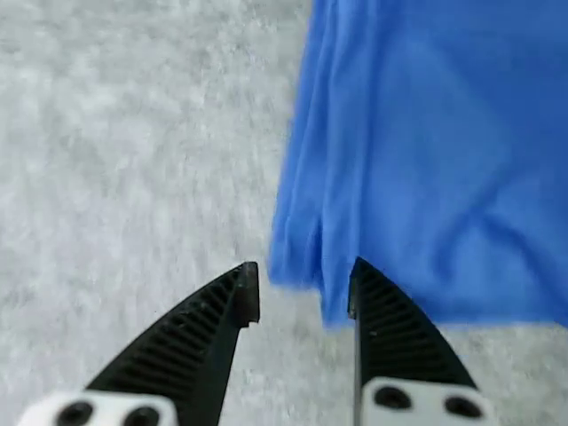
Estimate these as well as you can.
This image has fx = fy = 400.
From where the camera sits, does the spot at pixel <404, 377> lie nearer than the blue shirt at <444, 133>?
yes

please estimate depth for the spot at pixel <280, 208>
around 0.172 m

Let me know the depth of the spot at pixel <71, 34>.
around 0.147 m

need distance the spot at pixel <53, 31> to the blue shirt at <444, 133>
around 0.151 m

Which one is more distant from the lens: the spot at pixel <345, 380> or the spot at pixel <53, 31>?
the spot at pixel <345, 380>

